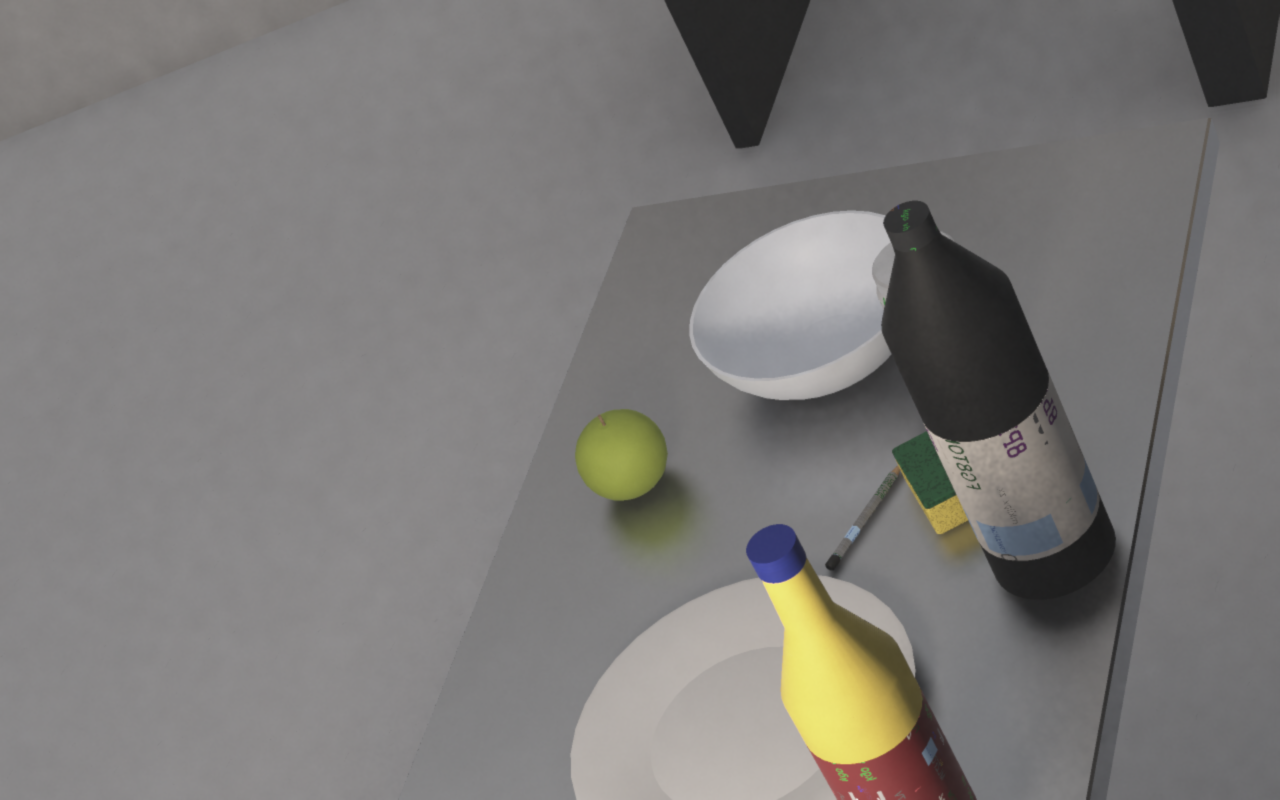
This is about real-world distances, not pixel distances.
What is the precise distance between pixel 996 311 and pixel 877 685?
0.886 feet

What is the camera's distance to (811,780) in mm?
1745

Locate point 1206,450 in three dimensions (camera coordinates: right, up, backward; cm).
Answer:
(58.2, -5.2, -270.0)

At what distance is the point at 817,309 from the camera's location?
2.108 meters

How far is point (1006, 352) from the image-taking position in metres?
1.659

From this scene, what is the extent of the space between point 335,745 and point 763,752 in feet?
3.973

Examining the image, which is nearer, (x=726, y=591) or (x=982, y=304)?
(x=982, y=304)

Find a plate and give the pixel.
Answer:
[707,705]

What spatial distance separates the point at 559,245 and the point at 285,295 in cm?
42.8

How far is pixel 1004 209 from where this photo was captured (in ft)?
6.942

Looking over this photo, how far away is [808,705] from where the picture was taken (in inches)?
59.96

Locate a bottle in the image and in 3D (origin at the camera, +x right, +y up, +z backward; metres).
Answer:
[851, 688], at (0.122, -0.166, -1.512)

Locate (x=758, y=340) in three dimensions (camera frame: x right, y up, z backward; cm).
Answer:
(9.5, 4.7, -209.9)

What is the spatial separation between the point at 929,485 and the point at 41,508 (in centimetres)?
190.8

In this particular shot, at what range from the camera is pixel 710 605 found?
1.889m

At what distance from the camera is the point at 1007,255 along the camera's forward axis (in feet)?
6.798

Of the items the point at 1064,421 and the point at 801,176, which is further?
the point at 801,176

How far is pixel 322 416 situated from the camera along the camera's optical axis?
133.14 inches

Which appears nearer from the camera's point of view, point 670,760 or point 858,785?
point 858,785
